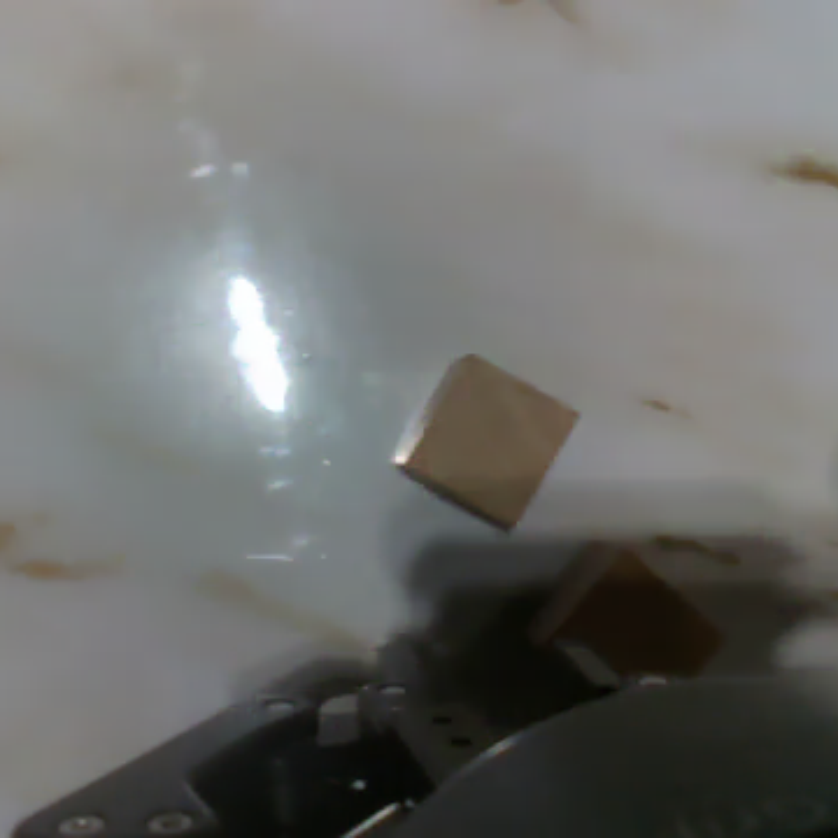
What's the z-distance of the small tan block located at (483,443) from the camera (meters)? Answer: 0.236 m
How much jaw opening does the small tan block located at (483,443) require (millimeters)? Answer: 30 mm
